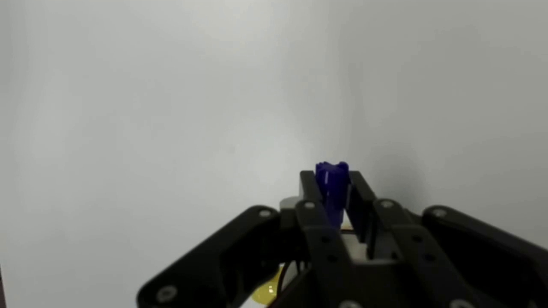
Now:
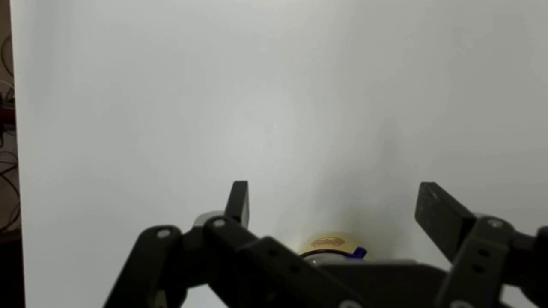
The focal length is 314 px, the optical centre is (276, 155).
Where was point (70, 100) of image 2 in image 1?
[37, 172]
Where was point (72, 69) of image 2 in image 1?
[35, 141]
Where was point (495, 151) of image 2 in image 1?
[468, 108]
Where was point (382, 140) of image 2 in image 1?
[347, 128]
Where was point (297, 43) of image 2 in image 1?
[240, 57]
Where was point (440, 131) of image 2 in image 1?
[404, 103]
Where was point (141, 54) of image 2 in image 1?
[96, 109]
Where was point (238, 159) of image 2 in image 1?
[208, 187]
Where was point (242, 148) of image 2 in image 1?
[210, 175]
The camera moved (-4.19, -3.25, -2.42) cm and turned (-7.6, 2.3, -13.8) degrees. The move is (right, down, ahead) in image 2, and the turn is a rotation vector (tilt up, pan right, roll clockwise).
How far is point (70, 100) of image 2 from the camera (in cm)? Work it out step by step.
Same point in image 1: (37, 172)
Lens distortion: small
With the camera's turn undone = (37, 172) rotated by (7.6, -2.3, 13.8) degrees = (21, 69)
Parallax in x = 21 - 70 = -49 px
Pixels from centre = 21 - 276 = -255 px
Depth = (focal length × move right - pixels from centre × move ahead) / parallax = (314 × (-4.19) - (-255) × (-2.42)) / (-49) = (-1315.66 - 617.1) / (-49) = -1932.76 / (-49) = 39.4 cm
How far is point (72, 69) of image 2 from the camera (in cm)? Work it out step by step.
Same point in image 1: (35, 141)
Lens distortion: small
With the camera's turn undone = (35, 141) rotated by (7.6, -2.3, 13.8) degrees = (23, 35)
Parallax in x = 23 - 72 = -49 px
Pixels from centre = 23 - 276 = -253 px
Depth = (focal length × move right - pixels from centre × move ahead) / parallax = (314 × (-4.19) - (-253) × (-2.42)) / (-49) = (-1315.66 - 612.26) / (-49) = -1927.92 / (-49) = 39.3 cm
